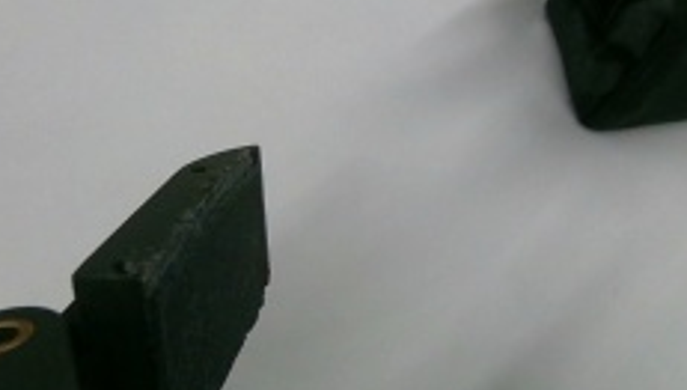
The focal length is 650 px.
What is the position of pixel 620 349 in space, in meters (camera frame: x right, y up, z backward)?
(0.072, -0.040, -0.163)

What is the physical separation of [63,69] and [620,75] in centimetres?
16.9

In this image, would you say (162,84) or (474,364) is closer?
(474,364)

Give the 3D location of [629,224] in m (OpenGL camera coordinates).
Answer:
(0.082, -0.009, -0.178)

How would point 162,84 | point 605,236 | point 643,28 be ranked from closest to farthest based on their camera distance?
point 643,28 < point 605,236 < point 162,84

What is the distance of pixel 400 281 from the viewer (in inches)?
6.89

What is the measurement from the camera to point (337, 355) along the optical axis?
0.550 ft

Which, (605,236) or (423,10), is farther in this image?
(423,10)

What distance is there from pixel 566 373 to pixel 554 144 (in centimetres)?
6.8

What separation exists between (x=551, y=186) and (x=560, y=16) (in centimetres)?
5.8

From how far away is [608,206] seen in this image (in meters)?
0.181

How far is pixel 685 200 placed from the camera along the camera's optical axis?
0.180 m

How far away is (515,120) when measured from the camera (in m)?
0.196

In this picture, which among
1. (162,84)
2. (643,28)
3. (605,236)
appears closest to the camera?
(643,28)

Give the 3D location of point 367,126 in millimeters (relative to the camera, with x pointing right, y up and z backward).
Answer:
(8, 21, -197)

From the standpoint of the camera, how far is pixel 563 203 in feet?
0.597

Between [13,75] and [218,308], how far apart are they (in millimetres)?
162

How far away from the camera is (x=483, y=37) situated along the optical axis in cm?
21.1

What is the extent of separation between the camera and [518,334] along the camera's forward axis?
0.166 meters

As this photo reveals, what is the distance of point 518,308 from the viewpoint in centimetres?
16.9

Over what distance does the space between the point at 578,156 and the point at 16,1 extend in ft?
0.624

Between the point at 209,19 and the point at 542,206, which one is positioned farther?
the point at 209,19
